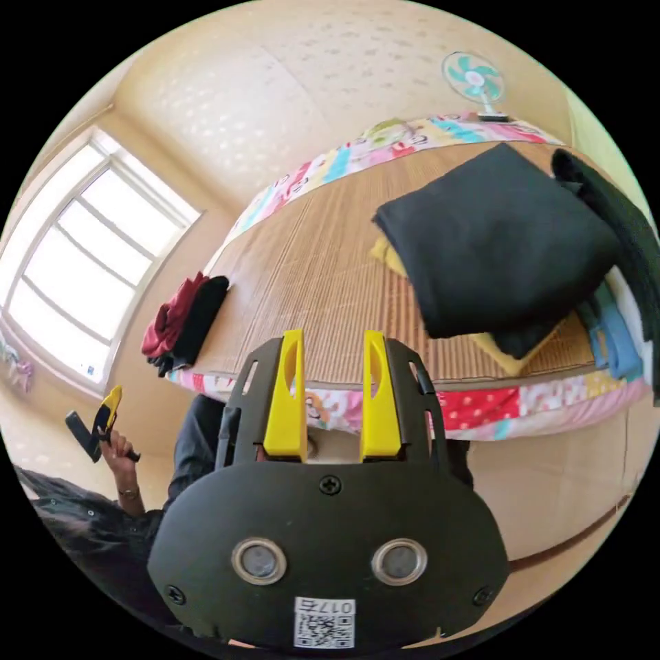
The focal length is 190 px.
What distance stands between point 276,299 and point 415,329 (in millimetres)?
411

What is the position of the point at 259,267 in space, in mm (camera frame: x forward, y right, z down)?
(738, -275, -276)

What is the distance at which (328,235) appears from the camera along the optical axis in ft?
1.92

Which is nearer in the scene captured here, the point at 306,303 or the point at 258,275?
the point at 306,303

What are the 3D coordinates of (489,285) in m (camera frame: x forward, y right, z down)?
(0.146, 0.158, -0.049)

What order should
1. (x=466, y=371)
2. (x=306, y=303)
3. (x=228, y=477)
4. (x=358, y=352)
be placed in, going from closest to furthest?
(x=228, y=477)
(x=466, y=371)
(x=358, y=352)
(x=306, y=303)

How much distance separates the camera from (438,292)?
185 millimetres

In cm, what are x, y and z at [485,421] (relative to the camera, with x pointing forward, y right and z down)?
(20.8, 22.9, 12.3)

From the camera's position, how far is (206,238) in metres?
1.69

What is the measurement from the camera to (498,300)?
141 mm

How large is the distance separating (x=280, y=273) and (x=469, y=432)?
0.65 meters

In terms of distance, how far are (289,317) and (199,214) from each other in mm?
2199

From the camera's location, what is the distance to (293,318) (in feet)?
1.58

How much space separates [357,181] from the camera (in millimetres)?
693

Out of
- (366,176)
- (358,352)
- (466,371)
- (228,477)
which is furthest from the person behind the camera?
(366,176)

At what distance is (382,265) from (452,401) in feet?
1.03

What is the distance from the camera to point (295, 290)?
53.6 cm

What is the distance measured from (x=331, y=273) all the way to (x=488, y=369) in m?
0.41

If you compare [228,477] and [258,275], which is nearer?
[228,477]

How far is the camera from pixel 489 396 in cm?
21.0

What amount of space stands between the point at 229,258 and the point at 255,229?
9.52 inches

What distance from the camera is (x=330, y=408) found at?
334mm

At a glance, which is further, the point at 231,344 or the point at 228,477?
the point at 231,344
